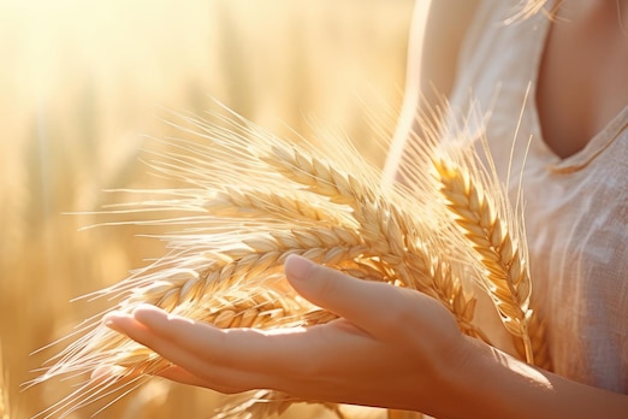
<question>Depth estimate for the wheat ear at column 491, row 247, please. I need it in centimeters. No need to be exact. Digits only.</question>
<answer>63</answer>
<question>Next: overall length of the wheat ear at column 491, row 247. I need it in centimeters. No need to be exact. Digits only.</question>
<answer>10</answer>
